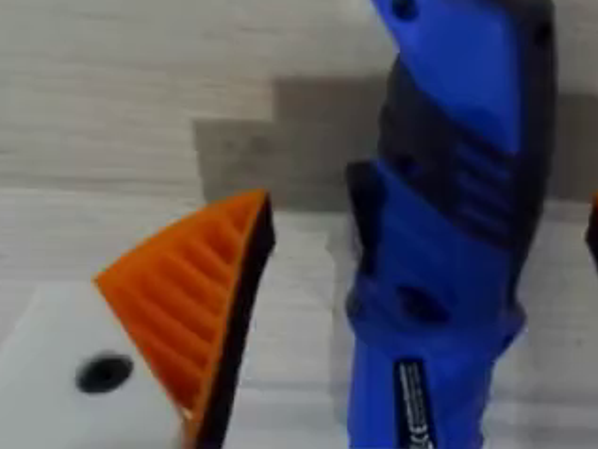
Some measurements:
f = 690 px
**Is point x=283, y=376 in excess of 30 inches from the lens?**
no

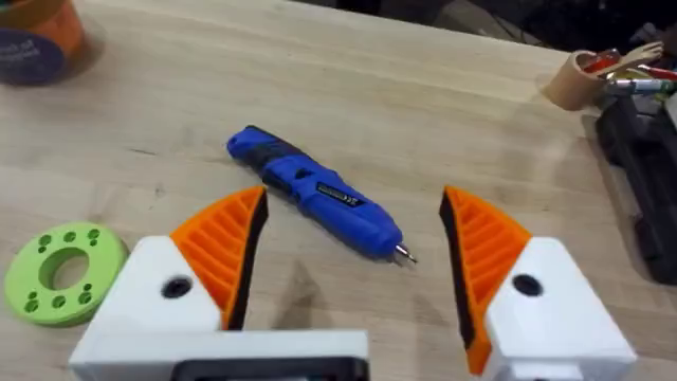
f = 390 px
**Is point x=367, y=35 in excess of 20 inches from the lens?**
no

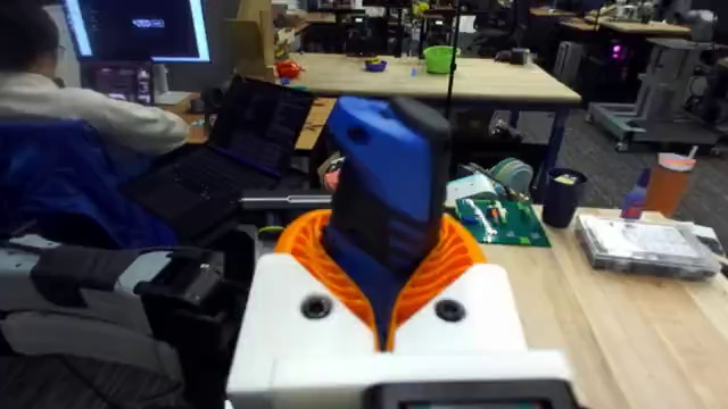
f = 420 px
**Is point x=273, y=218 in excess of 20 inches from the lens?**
no

